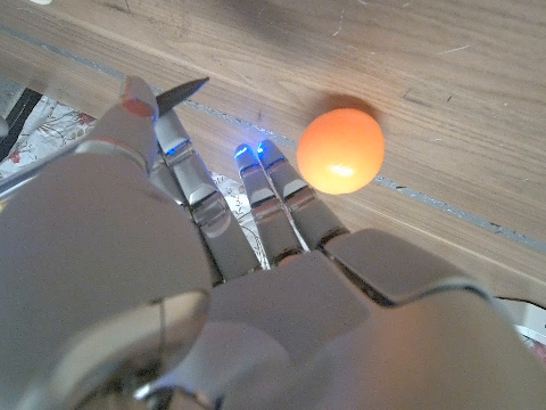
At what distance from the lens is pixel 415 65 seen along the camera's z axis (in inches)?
7.65

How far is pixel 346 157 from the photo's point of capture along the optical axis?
22.6 centimetres

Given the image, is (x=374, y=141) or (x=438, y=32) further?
(x=374, y=141)

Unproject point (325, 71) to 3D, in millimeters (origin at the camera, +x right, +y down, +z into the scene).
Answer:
(43, -104, 225)

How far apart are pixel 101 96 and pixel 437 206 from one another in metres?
0.586

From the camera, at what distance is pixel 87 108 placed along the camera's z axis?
568mm

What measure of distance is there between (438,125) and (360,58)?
0.089 m

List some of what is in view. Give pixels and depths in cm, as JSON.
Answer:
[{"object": "orange ball", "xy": [341, 148], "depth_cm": 22.5}]

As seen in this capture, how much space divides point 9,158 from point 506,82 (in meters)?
0.942

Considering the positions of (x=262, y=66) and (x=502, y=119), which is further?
(x=262, y=66)

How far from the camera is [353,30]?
7.34 inches

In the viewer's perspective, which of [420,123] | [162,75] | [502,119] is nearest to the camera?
[502,119]

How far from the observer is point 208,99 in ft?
1.090

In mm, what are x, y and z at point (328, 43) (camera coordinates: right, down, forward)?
(40, -112, 202)

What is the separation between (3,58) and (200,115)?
1.668ft

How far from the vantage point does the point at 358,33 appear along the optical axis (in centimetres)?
18.7

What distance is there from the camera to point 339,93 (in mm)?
242

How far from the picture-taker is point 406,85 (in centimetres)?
21.2
